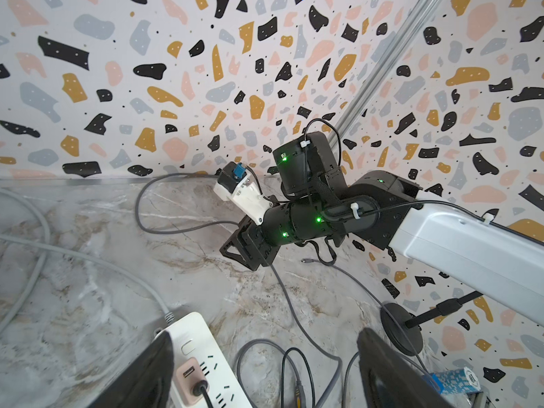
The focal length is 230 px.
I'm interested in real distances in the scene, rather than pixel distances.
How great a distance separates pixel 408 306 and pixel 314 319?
379 mm

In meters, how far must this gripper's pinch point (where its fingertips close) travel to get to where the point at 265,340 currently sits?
0.338

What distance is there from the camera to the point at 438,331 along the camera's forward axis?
0.625 m

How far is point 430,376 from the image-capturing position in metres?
0.491

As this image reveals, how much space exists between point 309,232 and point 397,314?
44.3 cm

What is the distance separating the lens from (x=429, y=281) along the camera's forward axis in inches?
24.89

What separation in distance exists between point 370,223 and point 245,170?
185mm

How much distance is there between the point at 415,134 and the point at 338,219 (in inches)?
20.71

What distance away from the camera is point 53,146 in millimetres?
367

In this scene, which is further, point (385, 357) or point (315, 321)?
point (315, 321)

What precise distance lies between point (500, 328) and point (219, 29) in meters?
0.845

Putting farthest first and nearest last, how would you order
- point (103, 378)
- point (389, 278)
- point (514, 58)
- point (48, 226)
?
point (389, 278), point (514, 58), point (48, 226), point (103, 378)

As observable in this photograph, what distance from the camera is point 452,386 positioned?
0.477m

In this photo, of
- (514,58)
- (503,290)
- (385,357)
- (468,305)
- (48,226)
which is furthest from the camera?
(468,305)

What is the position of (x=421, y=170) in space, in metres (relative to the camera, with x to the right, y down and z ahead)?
(0.401, -0.084, 0.633)

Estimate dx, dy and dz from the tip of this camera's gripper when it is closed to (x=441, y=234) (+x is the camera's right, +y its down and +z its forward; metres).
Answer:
(0.161, -0.027, 0.125)

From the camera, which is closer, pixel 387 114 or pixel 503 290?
pixel 503 290

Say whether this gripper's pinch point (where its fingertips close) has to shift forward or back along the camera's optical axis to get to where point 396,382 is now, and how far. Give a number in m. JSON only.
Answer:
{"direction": "back", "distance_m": 0.027}

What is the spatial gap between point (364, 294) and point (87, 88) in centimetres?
68.0

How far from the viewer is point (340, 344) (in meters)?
0.456

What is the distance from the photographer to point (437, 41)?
1.919 feet

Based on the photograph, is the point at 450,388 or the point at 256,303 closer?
the point at 256,303

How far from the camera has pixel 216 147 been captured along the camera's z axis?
1.854 ft

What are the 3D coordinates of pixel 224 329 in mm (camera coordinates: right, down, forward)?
(-79, 197, 372)

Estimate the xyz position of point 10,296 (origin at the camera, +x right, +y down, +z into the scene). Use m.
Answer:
(-0.334, 0.110, 0.276)

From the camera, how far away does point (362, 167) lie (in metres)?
0.741

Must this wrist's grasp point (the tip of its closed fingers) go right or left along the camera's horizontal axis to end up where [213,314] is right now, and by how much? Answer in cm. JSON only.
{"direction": "left", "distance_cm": 9.7}
